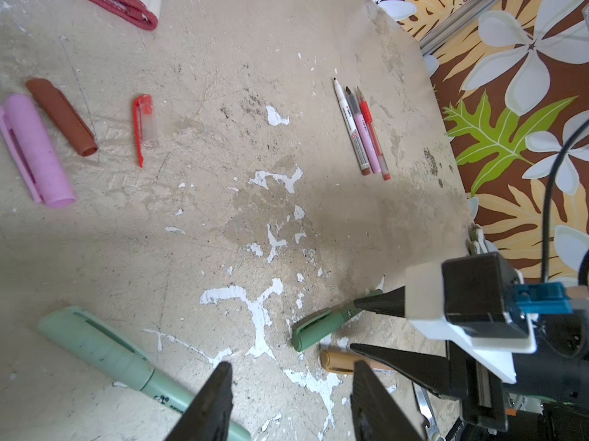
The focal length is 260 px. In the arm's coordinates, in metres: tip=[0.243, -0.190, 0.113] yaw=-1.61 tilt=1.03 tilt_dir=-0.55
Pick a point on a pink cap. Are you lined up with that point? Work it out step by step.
Pink cap: pixel (21, 124)
Where the gripper would land if lowered vertically: (194, 361)
Offset right in the image ≈ -0.109 m
Offset up in the image ≈ 0.111 m
Image right, in the arm's axes = (cos(yaw), sin(yaw)) = (cos(-1.61), sin(-1.61)) = (-0.039, -0.999)
Image up, in the arm's axes = (-sin(yaw), cos(yaw)) = (0.999, -0.039)
Move = offset right * image right + offset up * image up = -0.109 * (-0.039, -0.999) + 0.111 * (0.999, -0.039) = (0.115, 0.105) m
Goal = tip + move = (0.243, -0.190) + (0.115, 0.105) = (0.358, -0.085) m
Distance to move = sqrt(0.115^2 + 0.105^2) = 0.156 m
Lined up (within 0.02 m)? 0.156 >= 0.02, so no
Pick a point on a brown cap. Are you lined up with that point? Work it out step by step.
Brown cap: pixel (50, 97)
Where the gripper would land if lowered vertically: (194, 361)
Offset right in the image ≈ -0.104 m
Offset up in the image ≈ 0.131 m
Image right, in the arm's axes = (cos(yaw), sin(yaw)) = (cos(-1.61), sin(-1.61)) = (-0.039, -0.999)
Image up, in the arm's axes = (-sin(yaw), cos(yaw)) = (0.999, -0.039)
Move = offset right * image right + offset up * image up = -0.104 * (-0.039, -0.999) + 0.131 * (0.999, -0.039) = (0.135, 0.099) m
Goal = tip + move = (0.243, -0.190) + (0.135, 0.099) = (0.378, -0.091) m
Distance to move = sqrt(0.135^2 + 0.099^2) = 0.167 m
Lined up (within 0.02 m)? 0.167 >= 0.02, so no
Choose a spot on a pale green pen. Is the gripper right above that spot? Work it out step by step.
Pale green pen: pixel (70, 326)
Where the gripper would land if lowered vertically: (194, 361)
Offset right in the image ≈ -0.068 m
Offset up in the image ≈ 0.018 m
Image right, in the arm's axes = (cos(yaw), sin(yaw)) = (cos(-1.61), sin(-1.61)) = (-0.039, -0.999)
Image up, in the arm's axes = (-sin(yaw), cos(yaw)) = (0.999, -0.039)
Move = offset right * image right + offset up * image up = -0.068 * (-0.039, -0.999) + 0.018 * (0.999, -0.039) = (0.021, 0.067) m
Goal = tip + move = (0.243, -0.190) + (0.021, 0.067) = (0.264, -0.123) m
Distance to move = sqrt(0.021^2 + 0.067^2) = 0.070 m
Lined up (within 0.02 m)? 0.070 >= 0.02, so no
